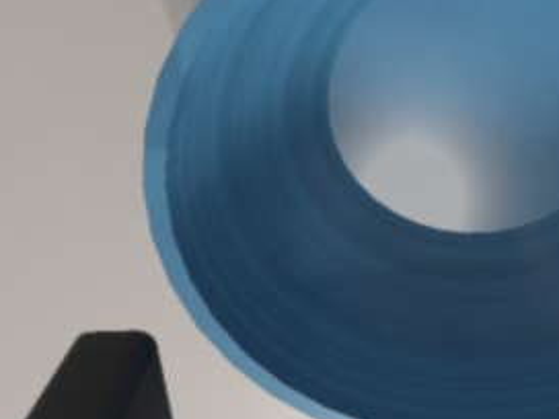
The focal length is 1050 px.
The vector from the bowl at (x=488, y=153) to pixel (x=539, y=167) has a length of 0.009 meters.
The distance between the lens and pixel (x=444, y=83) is 0.169 meters.
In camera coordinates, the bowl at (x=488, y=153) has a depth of 0.175 meters.
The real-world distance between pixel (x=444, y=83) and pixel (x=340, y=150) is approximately 0.021 meters.
